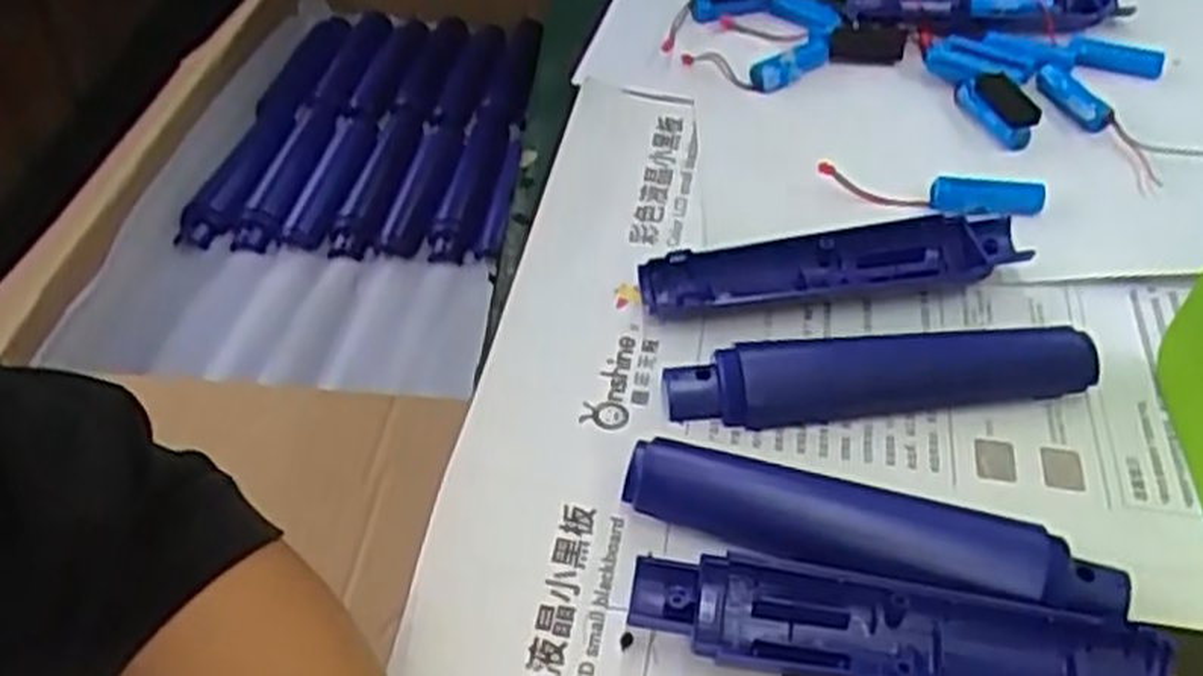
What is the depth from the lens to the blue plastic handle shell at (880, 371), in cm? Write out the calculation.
Opposite edges: (665, 395), (1098, 354)
Real span across the line of sight ~ 16.9 cm
Span in the image = sqrt((1098 - 665)**2 + (395 - 354)**2) = 435 px
Focal length ~ 1070 px
Distance from the camera = focal length * real span / span in the image = 1070 * 16.9 / 435 = 41.6 cm
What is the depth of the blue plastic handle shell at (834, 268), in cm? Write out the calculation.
Opposite edges: (641, 301), (1034, 253)
Real span across the line of sight ~ 17.4 cm
Span in the image = sqrt((1034 - 641)**2 + (301 - 253)**2) = 396 px
Distance from the camera = focal length * real span / span in the image = 1070 * 17.4 / 396 = 47.0 cm
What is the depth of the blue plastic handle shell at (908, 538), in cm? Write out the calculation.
Opposite edges: (626, 475), (1130, 593)
Real span across the line of sight ~ 17.7 cm
Span in the image = sqrt((1130 - 626)**2 + (593 - 475)**2) = 518 px
Distance from the camera = focal length * real span / span in the image = 1070 * 17.7 / 518 = 36.6 cm
